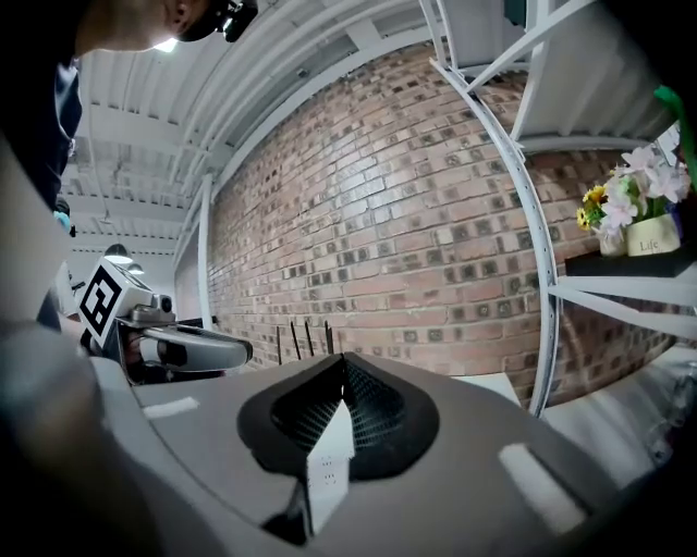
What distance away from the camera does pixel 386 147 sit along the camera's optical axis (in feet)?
1.746

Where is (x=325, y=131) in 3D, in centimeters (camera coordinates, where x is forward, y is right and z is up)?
(68.3, -10.9, 72.7)

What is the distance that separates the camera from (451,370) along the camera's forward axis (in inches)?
16.78

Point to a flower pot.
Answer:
(652, 236)

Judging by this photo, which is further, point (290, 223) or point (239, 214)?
point (239, 214)

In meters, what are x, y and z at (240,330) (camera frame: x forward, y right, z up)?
(1.120, -0.831, -0.446)

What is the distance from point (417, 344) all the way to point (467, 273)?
27.1 cm

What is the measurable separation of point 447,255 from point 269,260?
86.3 centimetres

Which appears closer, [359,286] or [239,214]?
[359,286]

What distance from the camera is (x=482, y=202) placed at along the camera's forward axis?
383 millimetres

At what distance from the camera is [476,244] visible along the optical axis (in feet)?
1.315

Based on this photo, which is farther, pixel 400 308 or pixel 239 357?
pixel 400 308

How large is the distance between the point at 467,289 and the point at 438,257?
0.131 metres

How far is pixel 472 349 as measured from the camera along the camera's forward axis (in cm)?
40.0

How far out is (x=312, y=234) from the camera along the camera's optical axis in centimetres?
71.9

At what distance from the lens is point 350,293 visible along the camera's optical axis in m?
0.619

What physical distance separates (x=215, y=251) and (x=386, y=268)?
68.75 inches

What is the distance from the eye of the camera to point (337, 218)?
648mm
